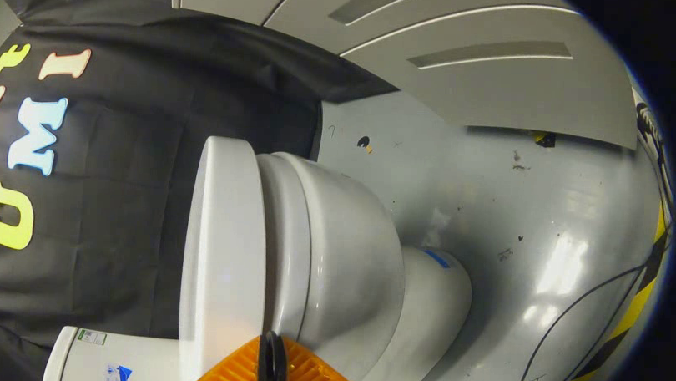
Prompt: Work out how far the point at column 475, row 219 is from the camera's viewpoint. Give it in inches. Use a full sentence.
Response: The point at column 475, row 219 has a depth from the camera of 17.7 in.

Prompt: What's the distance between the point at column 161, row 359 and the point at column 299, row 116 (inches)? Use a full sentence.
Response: The distance of the point at column 161, row 359 from the point at column 299, row 116 is about 40.0 in.

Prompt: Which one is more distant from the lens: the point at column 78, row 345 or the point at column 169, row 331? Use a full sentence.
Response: Of the point at column 78, row 345 and the point at column 169, row 331, the one sitting further away is the point at column 169, row 331.

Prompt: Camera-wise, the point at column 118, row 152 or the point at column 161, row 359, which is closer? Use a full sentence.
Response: Of the point at column 118, row 152 and the point at column 161, row 359, nearest the camera position is the point at column 161, row 359.

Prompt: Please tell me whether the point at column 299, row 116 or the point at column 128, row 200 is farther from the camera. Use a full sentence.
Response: Out of the point at column 299, row 116 and the point at column 128, row 200, the one further from the camera is the point at column 299, row 116.

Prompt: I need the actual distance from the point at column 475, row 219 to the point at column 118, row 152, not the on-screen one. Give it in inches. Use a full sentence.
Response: Going straight from the point at column 475, row 219 to the point at column 118, row 152 covers 42.3 in.

